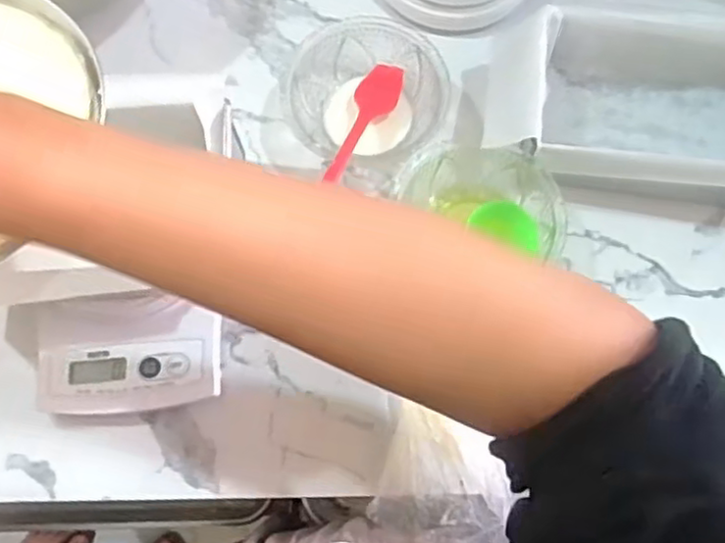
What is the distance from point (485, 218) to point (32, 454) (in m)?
0.35

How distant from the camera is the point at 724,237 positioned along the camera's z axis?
1.620 ft

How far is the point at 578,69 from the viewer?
0.51m

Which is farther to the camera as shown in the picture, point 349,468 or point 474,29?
point 474,29

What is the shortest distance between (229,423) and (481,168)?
26.3cm

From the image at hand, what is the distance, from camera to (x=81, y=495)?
18.50 inches

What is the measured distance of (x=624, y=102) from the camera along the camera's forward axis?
519 mm

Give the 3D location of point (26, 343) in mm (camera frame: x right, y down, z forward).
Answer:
(-237, 51, 492)

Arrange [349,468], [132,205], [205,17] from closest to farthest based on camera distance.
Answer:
[132,205], [349,468], [205,17]

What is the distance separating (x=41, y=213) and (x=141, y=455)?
340 mm

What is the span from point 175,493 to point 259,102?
30.4 centimetres

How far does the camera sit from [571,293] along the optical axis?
0.22m

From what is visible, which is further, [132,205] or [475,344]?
[475,344]

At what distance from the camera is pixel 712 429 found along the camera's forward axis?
0.18 metres

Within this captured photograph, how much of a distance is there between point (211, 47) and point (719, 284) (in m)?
0.45

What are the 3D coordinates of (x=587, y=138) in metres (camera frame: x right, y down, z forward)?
(0.179, -0.106, 0.514)

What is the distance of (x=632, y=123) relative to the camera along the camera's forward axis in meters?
0.52

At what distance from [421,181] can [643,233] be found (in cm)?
17.8

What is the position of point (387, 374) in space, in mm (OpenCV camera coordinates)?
(8, 33, 214)

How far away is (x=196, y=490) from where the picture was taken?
1.545 feet

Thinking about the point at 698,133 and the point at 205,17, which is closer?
the point at 698,133

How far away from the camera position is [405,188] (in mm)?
471

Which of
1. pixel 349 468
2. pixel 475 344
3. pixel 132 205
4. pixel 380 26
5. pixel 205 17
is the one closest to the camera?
pixel 132 205
